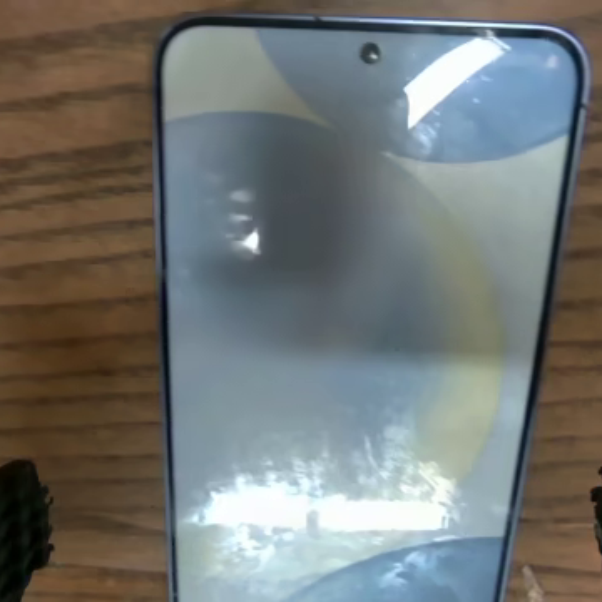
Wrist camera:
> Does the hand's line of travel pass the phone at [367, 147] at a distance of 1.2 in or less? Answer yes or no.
No
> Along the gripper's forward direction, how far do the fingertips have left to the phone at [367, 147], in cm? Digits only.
3.1
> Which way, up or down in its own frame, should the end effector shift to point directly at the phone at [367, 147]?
up
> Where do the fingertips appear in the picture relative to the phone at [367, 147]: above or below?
Below
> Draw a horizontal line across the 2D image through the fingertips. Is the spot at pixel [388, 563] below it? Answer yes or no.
Yes
